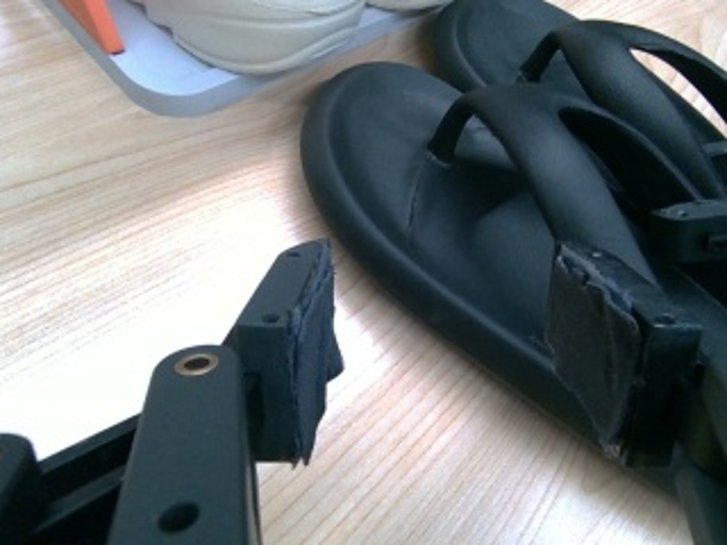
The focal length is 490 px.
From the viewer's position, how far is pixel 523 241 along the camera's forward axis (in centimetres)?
21.0

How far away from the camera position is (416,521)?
0.16 meters

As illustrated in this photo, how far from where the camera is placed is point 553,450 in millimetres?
185

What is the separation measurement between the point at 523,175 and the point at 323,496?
127 millimetres

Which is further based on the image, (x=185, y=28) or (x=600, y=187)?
(x=185, y=28)

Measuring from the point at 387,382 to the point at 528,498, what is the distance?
0.216ft

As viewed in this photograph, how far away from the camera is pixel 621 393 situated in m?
0.08

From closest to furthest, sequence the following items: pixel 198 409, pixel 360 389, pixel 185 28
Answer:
pixel 198 409 → pixel 360 389 → pixel 185 28

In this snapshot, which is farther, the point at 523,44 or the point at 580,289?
the point at 523,44

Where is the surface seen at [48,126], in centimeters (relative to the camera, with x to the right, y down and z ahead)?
(-11.8, -5.5, 19.1)

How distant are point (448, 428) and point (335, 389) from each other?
0.04 m

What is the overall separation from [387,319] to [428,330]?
1.7cm

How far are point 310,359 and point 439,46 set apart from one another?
0.745 feet

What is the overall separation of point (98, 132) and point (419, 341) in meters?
0.15

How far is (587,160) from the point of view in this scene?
170 millimetres

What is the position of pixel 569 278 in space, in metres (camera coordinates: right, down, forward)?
(0.041, 0.001, 0.095)

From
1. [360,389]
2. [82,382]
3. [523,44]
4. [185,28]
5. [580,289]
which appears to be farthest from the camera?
[523,44]

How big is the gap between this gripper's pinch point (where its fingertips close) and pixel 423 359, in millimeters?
84

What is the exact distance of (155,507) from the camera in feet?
0.16

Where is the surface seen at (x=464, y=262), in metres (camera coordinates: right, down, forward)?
(0.041, -0.004, 0.196)

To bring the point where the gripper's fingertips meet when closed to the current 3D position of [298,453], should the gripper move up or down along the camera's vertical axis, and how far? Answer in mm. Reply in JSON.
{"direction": "down", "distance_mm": 27}

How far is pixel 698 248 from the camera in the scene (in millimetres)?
187

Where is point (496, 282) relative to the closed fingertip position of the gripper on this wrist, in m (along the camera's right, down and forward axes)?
(0.037, 0.002, 0.085)

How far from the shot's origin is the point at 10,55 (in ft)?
0.66

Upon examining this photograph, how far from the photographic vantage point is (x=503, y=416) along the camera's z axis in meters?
0.19

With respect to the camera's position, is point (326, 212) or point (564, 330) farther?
point (326, 212)

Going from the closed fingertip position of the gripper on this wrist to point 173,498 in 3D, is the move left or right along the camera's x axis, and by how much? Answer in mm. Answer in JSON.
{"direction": "left", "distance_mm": 36}
